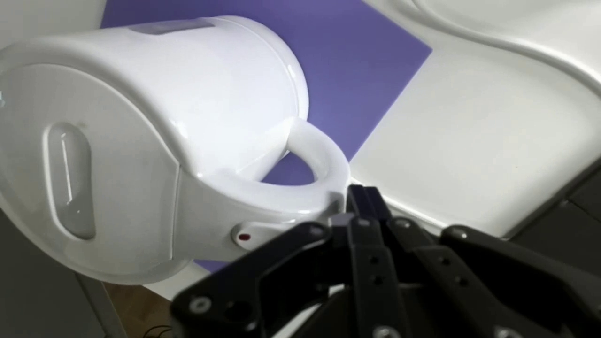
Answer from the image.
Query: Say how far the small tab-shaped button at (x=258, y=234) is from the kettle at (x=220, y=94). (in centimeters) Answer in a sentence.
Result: The direct distance between the small tab-shaped button at (x=258, y=234) and the kettle at (x=220, y=94) works out to 7.0 centimeters.
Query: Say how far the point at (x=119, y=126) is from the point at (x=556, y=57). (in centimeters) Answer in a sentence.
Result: The direct distance between the point at (x=119, y=126) and the point at (x=556, y=57) works out to 27.9 centimeters.
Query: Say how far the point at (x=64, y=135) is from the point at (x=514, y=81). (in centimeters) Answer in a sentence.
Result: The direct distance between the point at (x=64, y=135) and the point at (x=514, y=81) works out to 28.5 centimeters.
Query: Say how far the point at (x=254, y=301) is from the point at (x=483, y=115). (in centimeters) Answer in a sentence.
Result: The direct distance between the point at (x=254, y=301) and the point at (x=483, y=115) works out to 25.1 centimeters.
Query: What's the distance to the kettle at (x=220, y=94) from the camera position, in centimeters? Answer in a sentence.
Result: The kettle at (x=220, y=94) appears at a camera distance of 16.7 centimeters.
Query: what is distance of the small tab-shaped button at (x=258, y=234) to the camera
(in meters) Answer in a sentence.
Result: The small tab-shaped button at (x=258, y=234) is at a depth of 0.148 meters.
